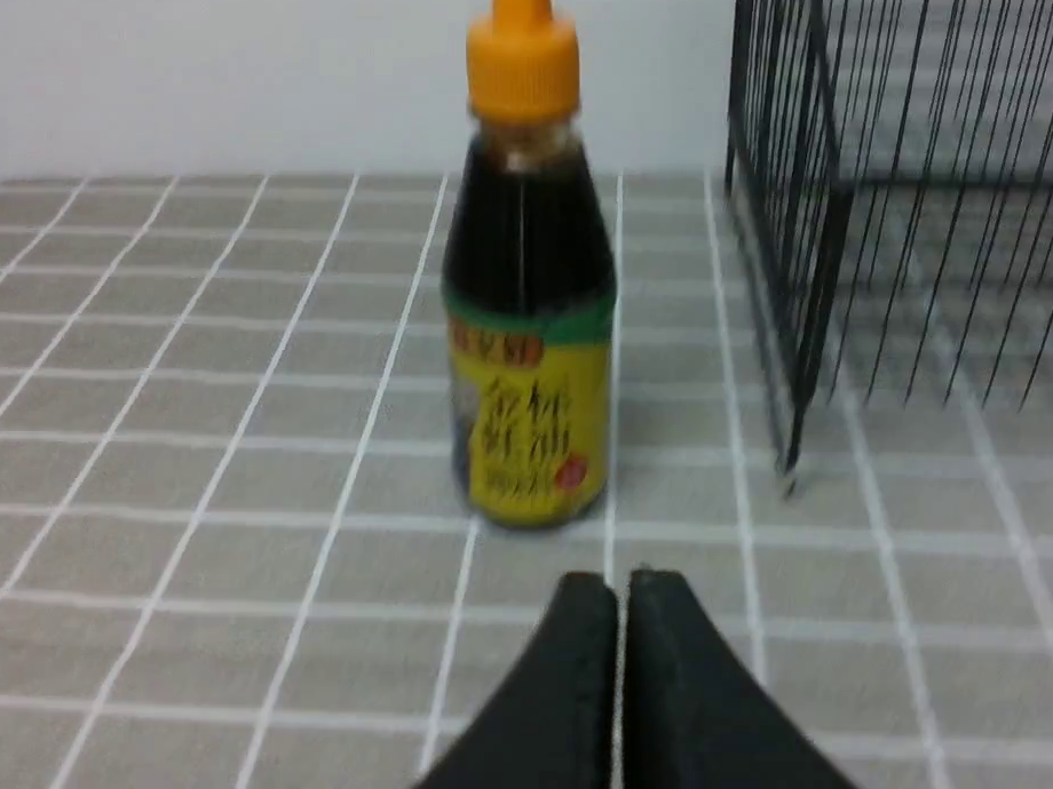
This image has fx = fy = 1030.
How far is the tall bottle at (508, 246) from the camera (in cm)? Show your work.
Actual size ≈ 4.7 cm
Opposite edges: (448, 246), (609, 246)
Size in pixels = 609 − 448 = 161 px
Distance from the camera = focal length × actual size / size in pixels = 1030 × 4.7 / 161 = 30.1 cm
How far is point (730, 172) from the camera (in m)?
0.568
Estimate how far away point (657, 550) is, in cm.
35.7
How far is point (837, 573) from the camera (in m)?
0.354
